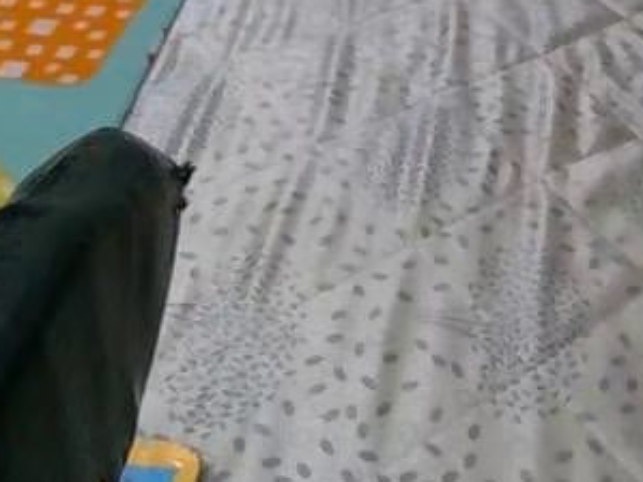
point <99, 59> depth:
555 mm
3D distance between point <351, 214> and point <495, 358>:
111 mm
point <495, 358> vs point <551, 26> nearer:
point <495, 358>
point <136, 175> observed depth:
88 mm
camera-to-point <351, 214> distance:
479 mm
depth to point <308, 106>:
535 mm
point <108, 29> depth (from camera):
575 mm
